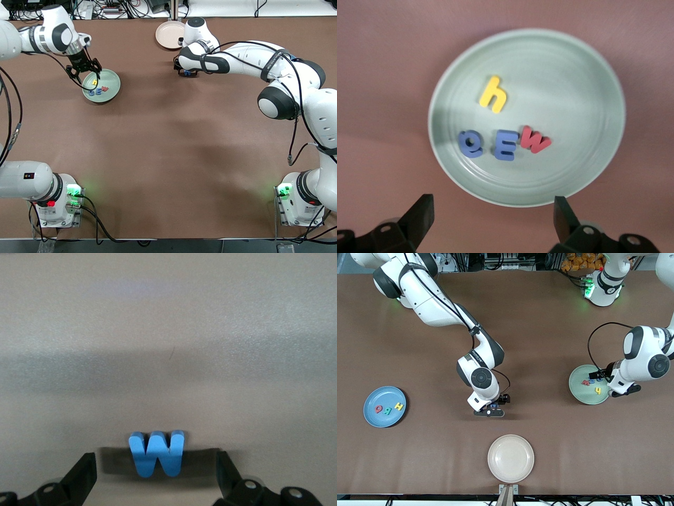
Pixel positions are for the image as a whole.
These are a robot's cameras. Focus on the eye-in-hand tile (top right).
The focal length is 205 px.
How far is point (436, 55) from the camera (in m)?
0.20
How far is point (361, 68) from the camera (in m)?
0.20
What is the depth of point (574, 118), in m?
0.23
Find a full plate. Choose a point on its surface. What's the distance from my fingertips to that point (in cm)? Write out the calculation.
Where the fingertips would meet: at (494, 206), depth ≈ 16.4 cm
Full plate: at (589, 94), depth ≈ 21.2 cm
Ahead = object depth − fingertip depth = 21.2 − 16.4 = 4.8 cm
Right of the fingertips ≈ 9.7 cm
Down from the fingertips ≈ -9.8 cm
Total distance = √(ahead² + right² + down²) = √(4.8² + 9.7² + (-9.8)²) = 14.6 cm
